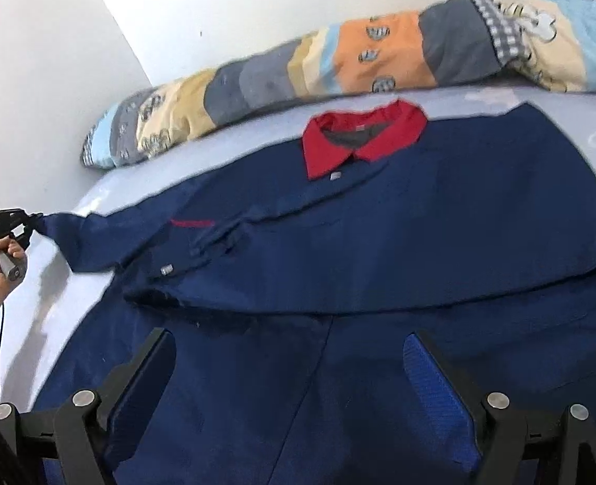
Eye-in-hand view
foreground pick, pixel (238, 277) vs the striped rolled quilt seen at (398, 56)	pixel (238, 277)
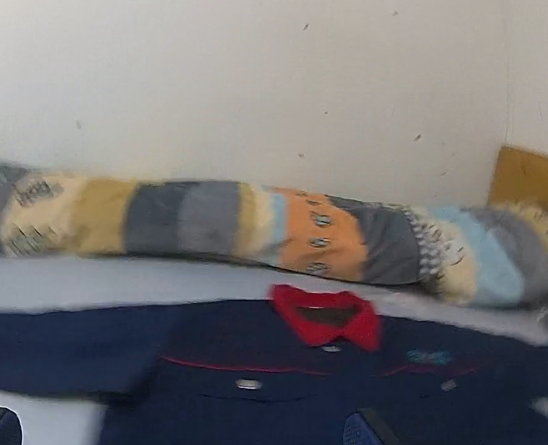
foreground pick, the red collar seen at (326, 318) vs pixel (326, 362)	pixel (326, 362)
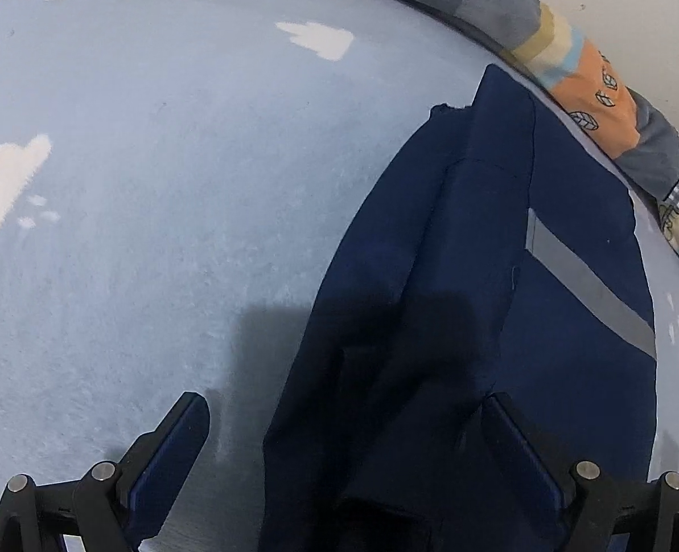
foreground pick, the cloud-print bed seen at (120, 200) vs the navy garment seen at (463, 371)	the navy garment
